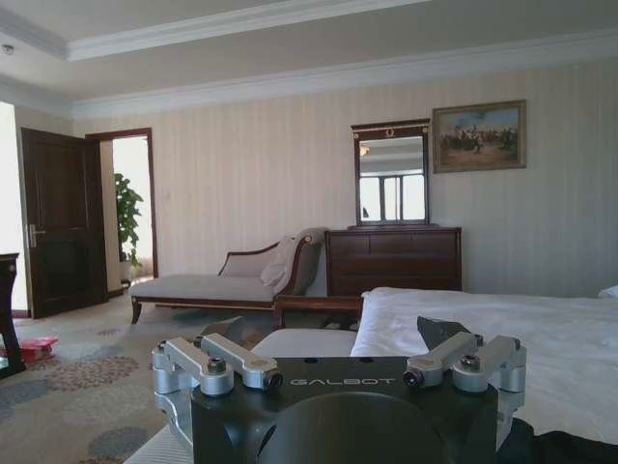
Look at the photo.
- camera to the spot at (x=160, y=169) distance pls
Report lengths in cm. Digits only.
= 430.3
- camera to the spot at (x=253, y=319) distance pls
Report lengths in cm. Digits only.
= 369.4
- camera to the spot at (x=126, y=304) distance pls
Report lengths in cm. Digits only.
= 448.6
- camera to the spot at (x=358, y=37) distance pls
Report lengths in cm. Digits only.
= 314.0
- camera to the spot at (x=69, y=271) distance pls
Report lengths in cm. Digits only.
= 424.6
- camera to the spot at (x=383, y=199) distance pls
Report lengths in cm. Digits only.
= 368.7
